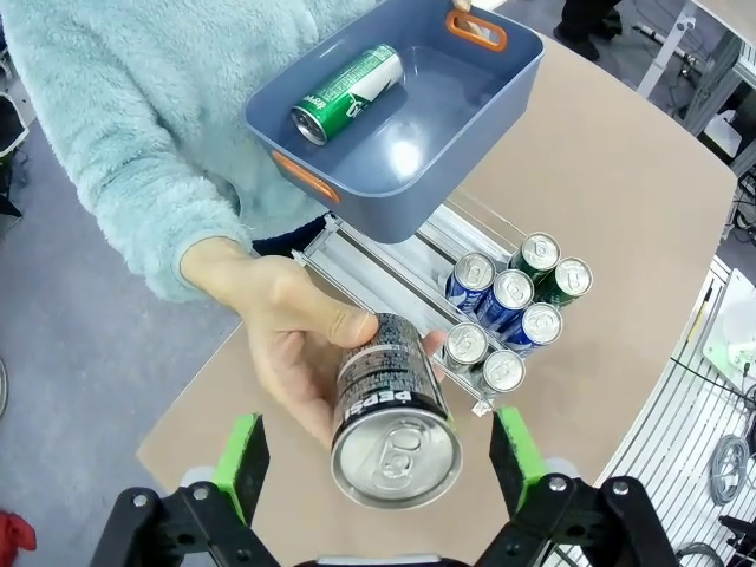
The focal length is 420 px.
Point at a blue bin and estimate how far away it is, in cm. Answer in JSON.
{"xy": [384, 174], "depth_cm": 43.6}
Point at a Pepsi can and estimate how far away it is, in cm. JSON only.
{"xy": [510, 294], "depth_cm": 50.5}
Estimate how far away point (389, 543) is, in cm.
55.1
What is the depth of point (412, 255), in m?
0.671
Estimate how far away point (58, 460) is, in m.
1.419
